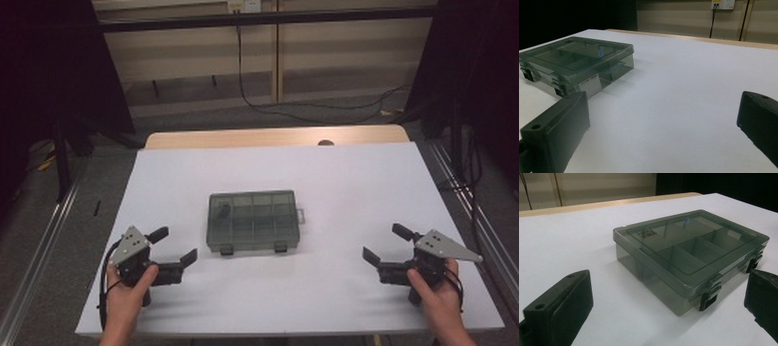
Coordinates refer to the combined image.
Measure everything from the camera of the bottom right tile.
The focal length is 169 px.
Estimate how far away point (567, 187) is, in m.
1.30
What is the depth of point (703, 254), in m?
0.20
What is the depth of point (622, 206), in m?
0.42
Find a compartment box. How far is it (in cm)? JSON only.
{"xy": [687, 254], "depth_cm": 19.6}
